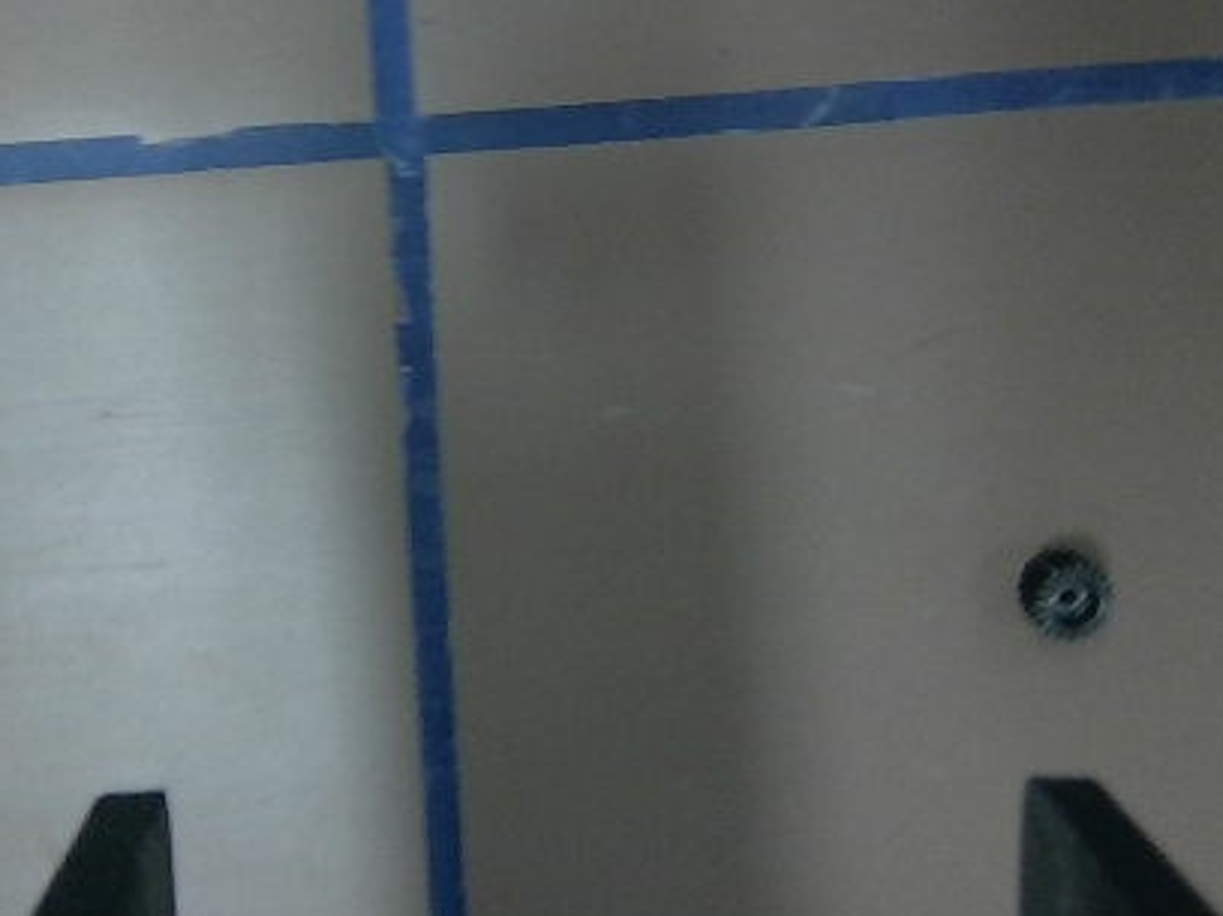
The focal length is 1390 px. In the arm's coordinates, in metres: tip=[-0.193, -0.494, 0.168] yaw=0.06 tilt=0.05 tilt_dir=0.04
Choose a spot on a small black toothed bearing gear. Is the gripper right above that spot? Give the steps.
Small black toothed bearing gear: pixel (1062, 581)
Where the gripper would land: (499, 450)
Offset right in the picture ≈ 0.148 m
Offset up in the picture ≈ -0.039 m
Picture right, in the arm's axes = (cos(yaw), sin(yaw)) = (cos(0.06), sin(0.06)) = (0.998, 0.060)
Picture up, in the arm's axes = (-sin(yaw), cos(yaw)) = (-0.060, 0.998)
Move = offset right × picture right + offset up × picture up = 0.148 × (0.998, 0.060) + (-0.039) × (-0.060, 0.998) = (0.150, -0.030) m
Goal = tip + move = (-0.193, -0.494) + (0.150, -0.030) = (-0.043, -0.524) m
Distance to move = √(0.150² + (-0.030)²) = 0.153 m
Lined up (within 0.02 m)? 0.153 ≥ 0.02, so no
